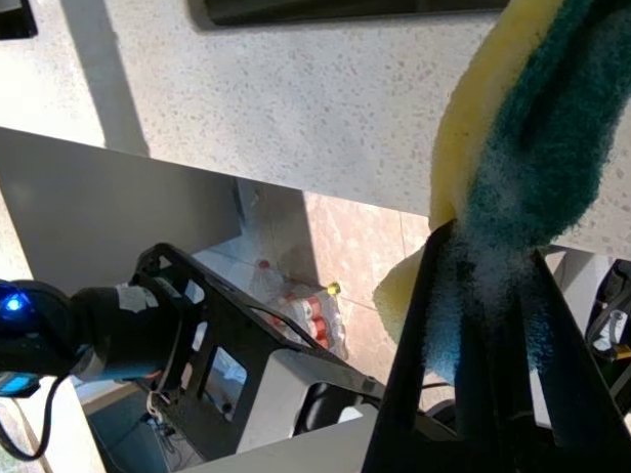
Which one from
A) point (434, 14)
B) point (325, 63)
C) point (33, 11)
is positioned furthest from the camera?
point (33, 11)

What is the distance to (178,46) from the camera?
19.18 inches

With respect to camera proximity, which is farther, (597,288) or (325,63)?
(597,288)

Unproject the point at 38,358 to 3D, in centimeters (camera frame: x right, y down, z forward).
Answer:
(-21.4, 9.7, 55.0)

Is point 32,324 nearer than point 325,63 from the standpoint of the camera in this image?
No

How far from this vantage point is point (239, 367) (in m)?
0.597

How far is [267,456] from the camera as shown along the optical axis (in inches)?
16.05

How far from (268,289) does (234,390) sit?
1659mm

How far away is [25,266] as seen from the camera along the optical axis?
122.5 centimetres

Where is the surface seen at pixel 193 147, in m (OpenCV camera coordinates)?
(-0.089, -0.066, 0.521)

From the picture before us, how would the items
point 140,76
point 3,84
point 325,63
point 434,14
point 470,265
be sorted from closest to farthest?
point 470,265 → point 434,14 → point 325,63 → point 140,76 → point 3,84

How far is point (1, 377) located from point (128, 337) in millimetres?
109

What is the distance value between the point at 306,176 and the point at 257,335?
208 mm

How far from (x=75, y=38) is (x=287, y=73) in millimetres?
295

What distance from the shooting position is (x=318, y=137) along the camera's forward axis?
0.399 metres

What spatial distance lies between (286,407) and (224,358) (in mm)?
94

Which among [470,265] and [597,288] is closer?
[470,265]

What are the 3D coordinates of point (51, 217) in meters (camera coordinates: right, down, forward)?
(-0.470, -0.033, 1.286)

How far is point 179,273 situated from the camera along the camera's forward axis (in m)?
0.668

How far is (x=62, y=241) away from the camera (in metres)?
1.317

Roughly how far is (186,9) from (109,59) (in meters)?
0.141

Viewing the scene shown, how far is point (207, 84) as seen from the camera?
473mm

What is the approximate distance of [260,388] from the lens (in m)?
0.570
